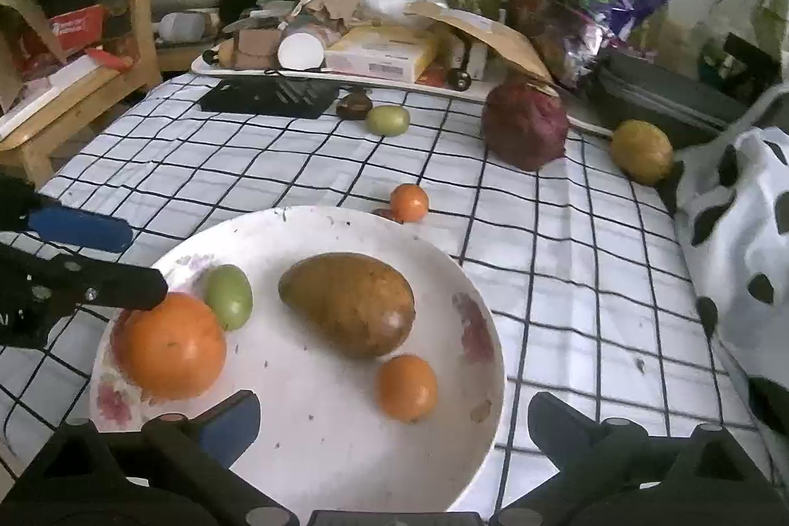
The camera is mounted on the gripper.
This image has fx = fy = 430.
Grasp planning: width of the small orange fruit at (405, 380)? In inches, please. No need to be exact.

roughly 1 inch

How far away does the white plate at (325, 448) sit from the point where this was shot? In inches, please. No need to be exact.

Depth: 7 inches.

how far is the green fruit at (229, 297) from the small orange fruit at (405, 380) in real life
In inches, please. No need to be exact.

Best guess: 4 inches.

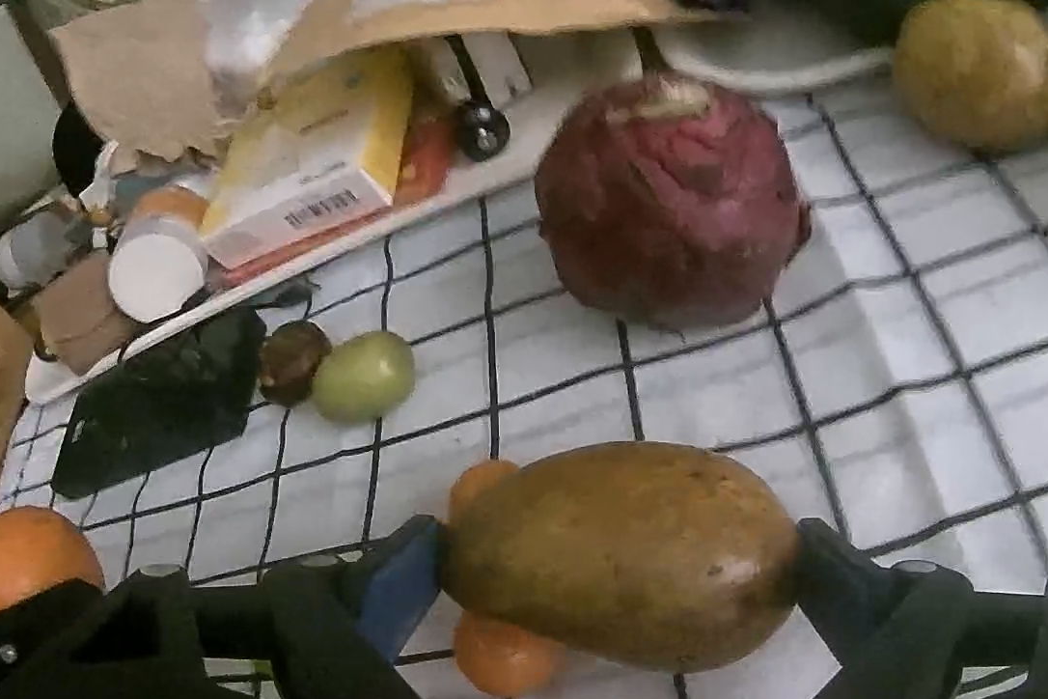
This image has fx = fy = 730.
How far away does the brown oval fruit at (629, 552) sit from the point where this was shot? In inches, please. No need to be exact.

Depth: 5 inches.

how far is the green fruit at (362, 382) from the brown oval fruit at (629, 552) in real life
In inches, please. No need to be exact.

Best guess: 6 inches.

